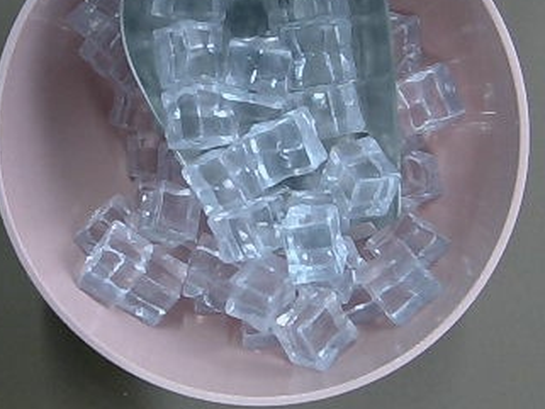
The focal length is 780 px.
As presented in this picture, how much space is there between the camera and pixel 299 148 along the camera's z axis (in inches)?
11.67

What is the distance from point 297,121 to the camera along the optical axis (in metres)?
0.297

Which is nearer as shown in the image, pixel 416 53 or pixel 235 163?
pixel 235 163

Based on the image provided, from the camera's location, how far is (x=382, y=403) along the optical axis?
0.388m

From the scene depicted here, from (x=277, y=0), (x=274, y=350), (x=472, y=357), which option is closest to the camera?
(x=277, y=0)

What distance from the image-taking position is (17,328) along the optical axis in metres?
0.379

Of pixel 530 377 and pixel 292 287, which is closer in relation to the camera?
pixel 292 287

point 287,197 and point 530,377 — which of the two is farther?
point 530,377

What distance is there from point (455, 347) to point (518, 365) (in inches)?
1.25

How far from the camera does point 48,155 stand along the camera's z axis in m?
0.321

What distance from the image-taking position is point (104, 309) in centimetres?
31.4

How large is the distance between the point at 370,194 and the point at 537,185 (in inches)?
5.13

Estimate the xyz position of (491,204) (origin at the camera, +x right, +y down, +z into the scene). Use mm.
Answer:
(84, 0, 310)

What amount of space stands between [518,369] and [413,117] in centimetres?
14.2

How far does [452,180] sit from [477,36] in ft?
0.209

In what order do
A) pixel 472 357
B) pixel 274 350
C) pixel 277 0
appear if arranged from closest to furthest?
pixel 277 0 → pixel 274 350 → pixel 472 357

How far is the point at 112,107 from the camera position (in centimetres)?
35.8

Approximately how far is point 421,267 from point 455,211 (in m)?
0.034

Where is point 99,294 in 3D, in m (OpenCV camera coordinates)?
(-0.069, 0.036, 0.312)

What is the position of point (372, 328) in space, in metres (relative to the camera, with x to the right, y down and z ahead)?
(0.040, 0.049, 0.316)

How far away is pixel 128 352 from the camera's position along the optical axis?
29.5 cm

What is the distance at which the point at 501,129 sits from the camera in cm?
31.0

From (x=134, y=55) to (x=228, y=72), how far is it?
36 mm
